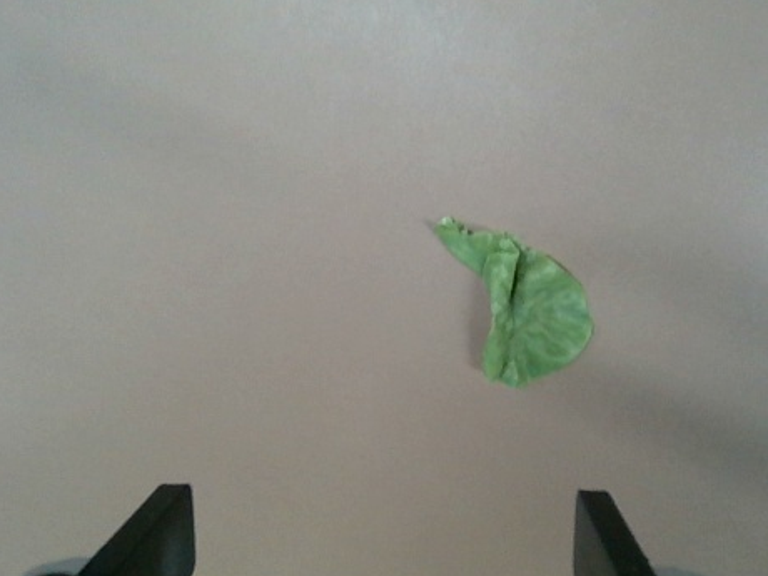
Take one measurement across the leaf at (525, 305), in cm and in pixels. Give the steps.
Physical size ~ 11.9 cm
Opposite edges: (499, 232), (549, 373)
Apparent size = sqrt((549 - 499)**2 + (373 - 232)**2) = 150 px
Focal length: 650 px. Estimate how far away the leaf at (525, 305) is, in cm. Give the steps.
Distance from the camera = focal length * physical size / apparent size = 650 * 11.9 / 150 = 51.6 cm
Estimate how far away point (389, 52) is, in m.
0.484
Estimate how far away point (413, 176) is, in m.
0.501
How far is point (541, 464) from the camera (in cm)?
53.2
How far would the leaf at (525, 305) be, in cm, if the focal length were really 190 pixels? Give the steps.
Distance from the camera = focal length * physical size / apparent size = 190 * 11.9 / 150 = 15.1 cm
